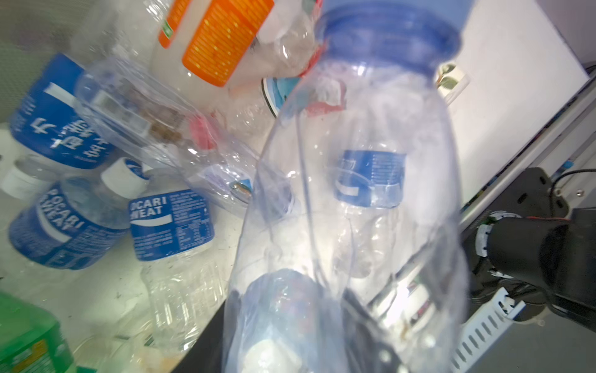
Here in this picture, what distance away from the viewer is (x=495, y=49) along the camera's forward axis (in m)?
0.268

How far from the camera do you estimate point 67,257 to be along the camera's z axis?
0.168m

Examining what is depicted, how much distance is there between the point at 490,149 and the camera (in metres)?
0.265

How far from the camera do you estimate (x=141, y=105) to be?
0.452 ft

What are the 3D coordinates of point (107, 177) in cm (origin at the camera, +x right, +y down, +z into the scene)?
(-15.5, -0.5, 17.6)

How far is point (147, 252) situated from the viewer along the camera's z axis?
0.539 feet

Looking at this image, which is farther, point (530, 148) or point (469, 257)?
point (530, 148)

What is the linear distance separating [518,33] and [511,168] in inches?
6.45

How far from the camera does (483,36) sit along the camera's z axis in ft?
0.875

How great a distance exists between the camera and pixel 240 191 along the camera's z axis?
18.6 cm

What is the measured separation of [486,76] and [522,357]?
33.0cm

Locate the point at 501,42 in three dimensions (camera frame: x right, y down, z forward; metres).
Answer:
(0.269, -0.169, 0.269)

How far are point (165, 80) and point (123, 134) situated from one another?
0.053 meters

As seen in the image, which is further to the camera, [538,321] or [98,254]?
[538,321]

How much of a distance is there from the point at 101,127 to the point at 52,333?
148 mm

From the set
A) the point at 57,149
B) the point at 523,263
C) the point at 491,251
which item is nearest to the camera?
the point at 57,149

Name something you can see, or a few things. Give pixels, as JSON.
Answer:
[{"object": "clear blue-topped bottle", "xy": [354, 193]}]

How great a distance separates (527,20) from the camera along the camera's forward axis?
274mm
